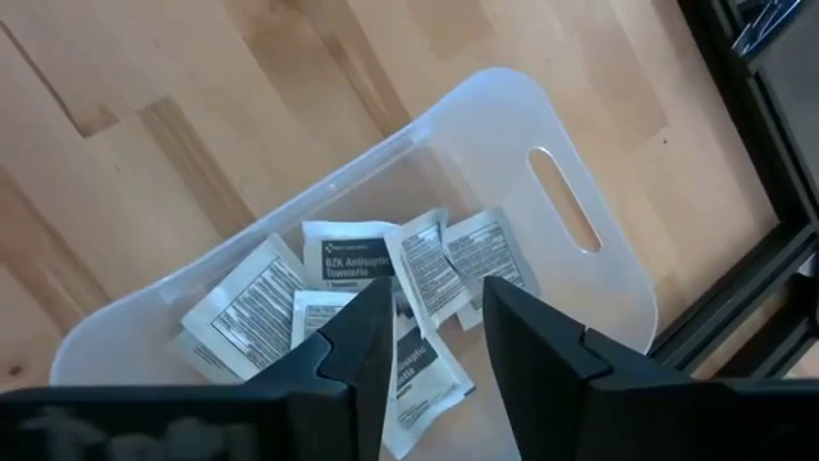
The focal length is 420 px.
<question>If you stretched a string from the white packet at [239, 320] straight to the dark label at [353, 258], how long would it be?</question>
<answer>About 2.3 in</answer>
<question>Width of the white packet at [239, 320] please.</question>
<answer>About 2.1 in</answer>
